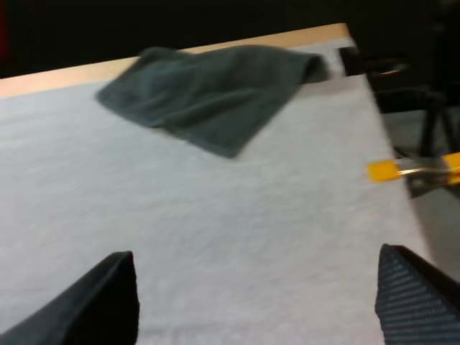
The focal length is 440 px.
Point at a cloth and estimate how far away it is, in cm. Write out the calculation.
Location: (211, 98)
Opposite edges: (103, 103), (287, 100)
Span in pixels = √((287 - 103)² + (103 - 100)²) = 184 px
True span ≈ 30.1 cm
Distance = focal length · true span / span in pixels = 440 · 30.1 / 184 = 72.0 cm
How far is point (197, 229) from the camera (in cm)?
54.2
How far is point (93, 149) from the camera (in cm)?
66.3
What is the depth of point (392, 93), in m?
1.390
